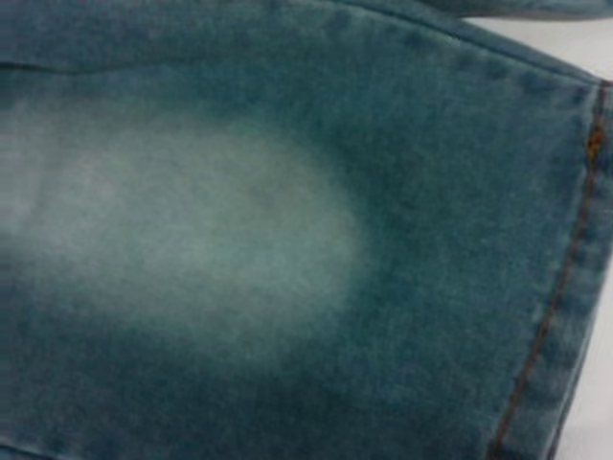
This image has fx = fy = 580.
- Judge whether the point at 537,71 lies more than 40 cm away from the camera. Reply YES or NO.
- NO.
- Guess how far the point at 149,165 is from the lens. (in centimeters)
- The camera is 23.9 cm from the point at 149,165.
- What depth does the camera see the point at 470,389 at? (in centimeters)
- Around 19.9 cm.
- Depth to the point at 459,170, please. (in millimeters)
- Roughly 216 mm.
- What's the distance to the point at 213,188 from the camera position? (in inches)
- I'd estimate 9.1 in.
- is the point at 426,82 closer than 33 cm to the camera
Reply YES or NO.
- YES.
